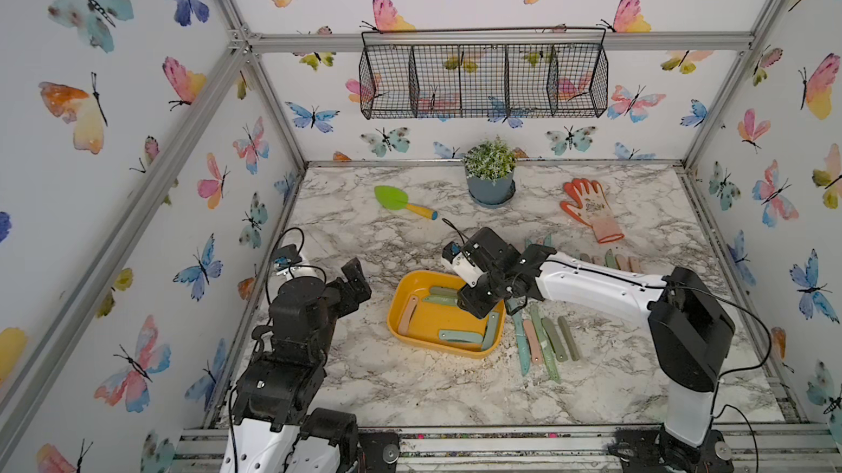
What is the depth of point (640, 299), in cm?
50.4
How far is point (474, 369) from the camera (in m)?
0.852
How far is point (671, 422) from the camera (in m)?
0.634
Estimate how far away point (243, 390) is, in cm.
48.2
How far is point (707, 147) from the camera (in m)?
1.191
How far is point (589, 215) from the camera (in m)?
1.089
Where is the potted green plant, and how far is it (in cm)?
(490, 166), 101.0 cm
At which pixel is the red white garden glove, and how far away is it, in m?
(589, 202), 1.113 m
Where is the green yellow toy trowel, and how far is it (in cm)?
(393, 198), 115.9 cm
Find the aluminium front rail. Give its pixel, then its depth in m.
(428, 455), 0.765 m
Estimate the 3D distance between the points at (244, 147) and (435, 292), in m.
0.589
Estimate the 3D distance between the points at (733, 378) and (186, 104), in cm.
123.2
